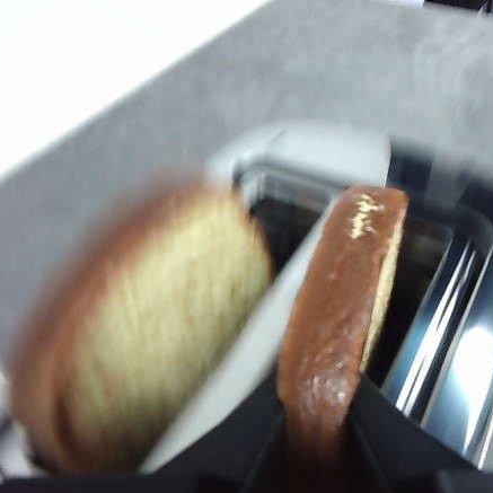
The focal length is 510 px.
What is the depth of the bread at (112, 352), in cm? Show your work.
Actual size ~ 10.3 cm
Endpoints: (36, 451), (234, 195)
Size in the image = sqrt((234 - 36)**2 + (451 - 195)**2) = 324 px
Depth = focal length * actual size / size in the image = 510 * 10.3 / 324 = 16.2 cm
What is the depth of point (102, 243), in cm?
15.3
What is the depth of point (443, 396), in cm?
16.3
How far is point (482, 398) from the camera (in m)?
0.164
